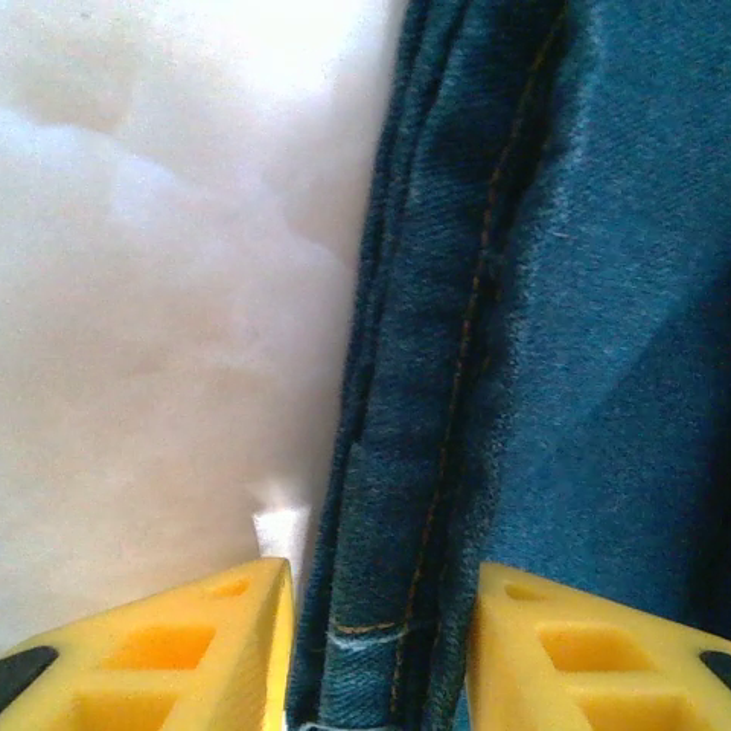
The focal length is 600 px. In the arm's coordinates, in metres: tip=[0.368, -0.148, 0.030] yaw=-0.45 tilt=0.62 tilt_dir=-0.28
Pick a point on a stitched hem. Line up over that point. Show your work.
Stitched hem: pixel (398, 457)
Where the gripper would land: (377, 589)
Offset right in the image ≈ 0.000 m
Offset up in the image ≈ 0.025 m
Image right, in the arm's axes = (cos(yaw), sin(yaw)) = (cos(-0.45), sin(-0.45)) = (0.900, -0.435)
Image up, in the arm's axes = (-sin(yaw), cos(yaw)) = (0.435, 0.900)
Move = offset right × image right + offset up × image up = 0.000 × (0.900, -0.435) + 0.025 × (0.435, 0.900) = (0.011, 0.023) m
New position = tip + move = (0.368, -0.148) + (0.011, 0.023) = (0.379, -0.125) m
Distance to move = √(0.011² + 0.023²) = 0.025 m
Lined up already (within 0.02 m)? 0.025 ≥ 0.02, so no
